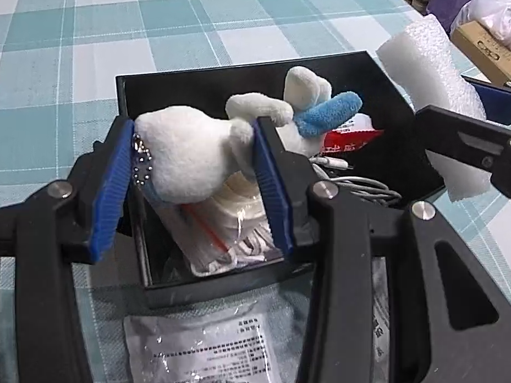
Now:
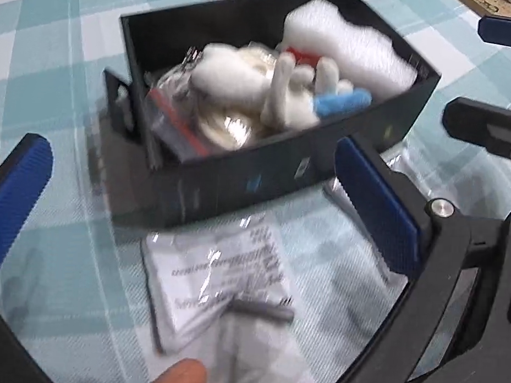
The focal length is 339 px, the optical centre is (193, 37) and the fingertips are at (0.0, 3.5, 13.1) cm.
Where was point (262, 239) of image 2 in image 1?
[250, 329]
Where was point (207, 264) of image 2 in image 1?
[191, 350]
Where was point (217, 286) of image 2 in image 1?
[199, 371]
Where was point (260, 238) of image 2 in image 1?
[248, 327]
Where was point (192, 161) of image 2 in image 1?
[185, 281]
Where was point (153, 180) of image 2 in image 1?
[144, 293]
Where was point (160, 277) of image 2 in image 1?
[142, 360]
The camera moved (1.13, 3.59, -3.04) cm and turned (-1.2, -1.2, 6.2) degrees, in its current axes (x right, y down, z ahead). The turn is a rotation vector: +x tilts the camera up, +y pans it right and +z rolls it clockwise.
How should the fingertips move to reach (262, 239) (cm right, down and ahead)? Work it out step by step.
Same point in image 1: (250, 329)
Lens distortion: too large to triangulate
Estimated depth ≈ 16.1 cm
Right of the camera ≈ 3.8 cm
Down from the camera ≈ 11.2 cm
Offset = (right, down, depth) - fingertips = (3.8, 11.2, 16.1) - (0.0, 3.5, 13.1) = (3.8, 7.7, 3.0) cm
If I closed now, would that point be between the fingertips? no
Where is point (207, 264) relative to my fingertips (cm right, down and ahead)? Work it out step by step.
Same point in image 1: (191, 350)
Lens distortion: too large to triangulate
Estimated depth ≈ 15.2 cm
Right of the camera ≈ 0.7 cm
Down from the camera ≈ 12.2 cm
Offset = (right, down, depth) - fingertips = (0.7, 12.2, 15.2) - (0.0, 3.5, 13.1) = (0.7, 8.7, 2.1) cm
If I closed now, would that point be between the fingertips? no
